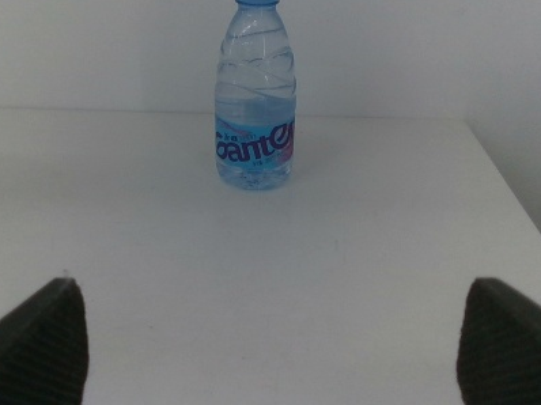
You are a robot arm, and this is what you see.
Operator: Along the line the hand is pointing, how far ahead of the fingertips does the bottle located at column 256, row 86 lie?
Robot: Approximately 367 mm.
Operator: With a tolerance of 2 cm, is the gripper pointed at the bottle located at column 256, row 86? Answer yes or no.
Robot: no
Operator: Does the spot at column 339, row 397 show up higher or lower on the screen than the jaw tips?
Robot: Lower.
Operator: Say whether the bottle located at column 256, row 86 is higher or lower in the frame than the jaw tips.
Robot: Higher.
